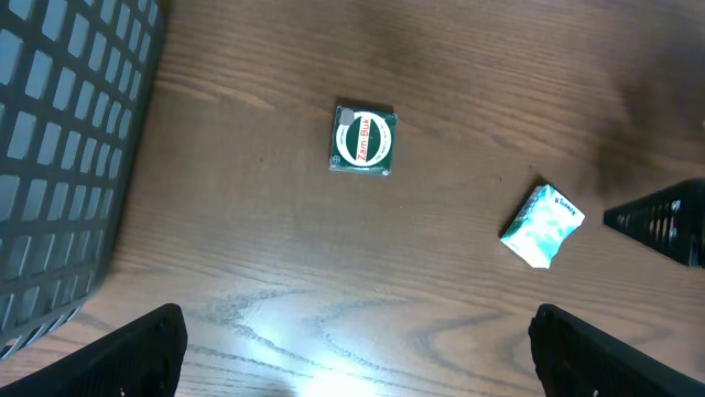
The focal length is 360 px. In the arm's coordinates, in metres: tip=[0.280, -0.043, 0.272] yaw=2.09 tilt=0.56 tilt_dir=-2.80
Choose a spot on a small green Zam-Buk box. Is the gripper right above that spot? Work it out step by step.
Small green Zam-Buk box: at (366, 127)
Going straight down, the gripper lands at: (323, 256)
Error right in the picture ≈ 0.039 m
Error up in the picture ≈ 0.131 m
Picture right, in the arm's axes = (cos(yaw), sin(yaw)) = (cos(2.09), sin(2.09)) = (-0.496, 0.868)
Picture up, in the arm's axes = (-sin(yaw), cos(yaw)) = (-0.868, -0.496)
Move = error right * picture right + error up * picture up = 0.039 * (-0.496, 0.868) + 0.131 * (-0.868, -0.496) = (-0.133, -0.031) m
Goal = tip + move = (0.280, -0.043) + (-0.133, -0.031) = (0.147, -0.074) m
Length of the move = sqrt((-0.133)^2 + (-0.031)^2) = 0.137 m
Lined up (within 0.02 m)? 0.137 >= 0.02, so no
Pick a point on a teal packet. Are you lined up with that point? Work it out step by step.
Teal packet: at (549, 218)
Going straight down, the gripper lands at: (323, 256)
Error right in the picture ≈ 0.234 m
Error up in the picture ≈ 0.041 m
Picture right, in the arm's axes = (cos(yaw), sin(yaw)) = (cos(2.09), sin(2.09)) = (-0.496, 0.868)
Picture up, in the arm's axes = (-sin(yaw), cos(yaw)) = (-0.868, -0.496)
Move = error right * picture right + error up * picture up = 0.234 * (-0.496, 0.868) + 0.041 * (-0.868, -0.496) = (-0.152, 0.183) m
Goal = tip + move = (0.280, -0.043) + (-0.152, 0.183) = (0.128, 0.140) m
Length of the move = sqrt((-0.152)^2 + 0.183^2) = 0.238 m
Lined up (within 0.02 m)? 0.238 >= 0.02, so no
